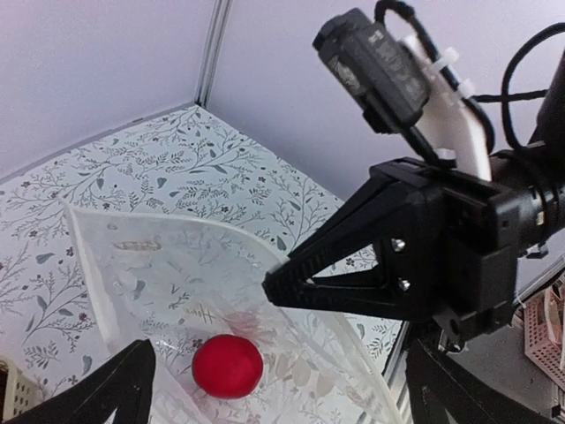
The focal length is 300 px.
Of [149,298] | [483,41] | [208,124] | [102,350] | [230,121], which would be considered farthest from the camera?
[230,121]

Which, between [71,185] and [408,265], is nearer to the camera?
[408,265]

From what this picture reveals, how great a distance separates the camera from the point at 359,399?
1.174 feet

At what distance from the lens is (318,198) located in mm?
647

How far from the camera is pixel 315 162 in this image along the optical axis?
726mm

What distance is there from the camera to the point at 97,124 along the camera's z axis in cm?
57.5

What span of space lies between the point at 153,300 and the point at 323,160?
0.500 metres

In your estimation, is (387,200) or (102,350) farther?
(102,350)

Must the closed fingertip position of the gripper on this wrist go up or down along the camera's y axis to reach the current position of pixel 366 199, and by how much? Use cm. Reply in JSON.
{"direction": "up", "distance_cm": 5.6}

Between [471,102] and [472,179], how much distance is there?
0.103 feet

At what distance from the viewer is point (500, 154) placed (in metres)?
0.133

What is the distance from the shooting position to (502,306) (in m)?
0.096

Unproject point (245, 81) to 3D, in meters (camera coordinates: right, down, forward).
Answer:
(-0.088, -0.328, 0.733)

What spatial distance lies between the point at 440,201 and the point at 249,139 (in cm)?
65.4

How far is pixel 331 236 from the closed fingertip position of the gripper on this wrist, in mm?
59

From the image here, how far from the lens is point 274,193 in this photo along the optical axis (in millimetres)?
613

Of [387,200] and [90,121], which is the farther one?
[90,121]

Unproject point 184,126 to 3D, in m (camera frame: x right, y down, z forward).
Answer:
(-0.229, -0.197, 0.688)

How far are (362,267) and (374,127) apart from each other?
45.8 cm

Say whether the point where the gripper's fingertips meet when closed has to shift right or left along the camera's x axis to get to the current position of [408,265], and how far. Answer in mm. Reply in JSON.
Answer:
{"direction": "right", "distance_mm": 55}

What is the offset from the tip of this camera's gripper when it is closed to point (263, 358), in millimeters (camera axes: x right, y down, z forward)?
(-22, 150, 277)

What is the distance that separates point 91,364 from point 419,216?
15.14 inches

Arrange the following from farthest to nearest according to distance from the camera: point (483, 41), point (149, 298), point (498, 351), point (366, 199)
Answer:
point (498, 351), point (483, 41), point (149, 298), point (366, 199)

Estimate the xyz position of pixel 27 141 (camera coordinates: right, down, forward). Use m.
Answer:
(-0.490, -0.129, 0.434)

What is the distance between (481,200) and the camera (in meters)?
0.095

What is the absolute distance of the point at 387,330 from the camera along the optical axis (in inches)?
17.95

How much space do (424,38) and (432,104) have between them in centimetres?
3.0
